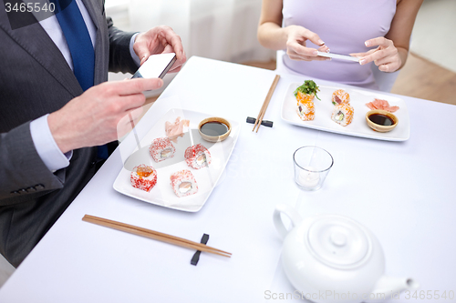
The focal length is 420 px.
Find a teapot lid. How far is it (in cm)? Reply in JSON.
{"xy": [339, 242], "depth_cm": 50.5}
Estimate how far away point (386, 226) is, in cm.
63.1
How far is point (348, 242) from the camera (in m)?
0.51
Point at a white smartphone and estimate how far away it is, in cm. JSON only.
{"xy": [156, 66], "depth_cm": 72.7}
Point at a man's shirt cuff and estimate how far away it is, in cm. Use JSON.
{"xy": [47, 146], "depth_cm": 60.5}
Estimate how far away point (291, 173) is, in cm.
70.5
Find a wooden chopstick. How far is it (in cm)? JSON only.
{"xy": [153, 235], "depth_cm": 60.2}
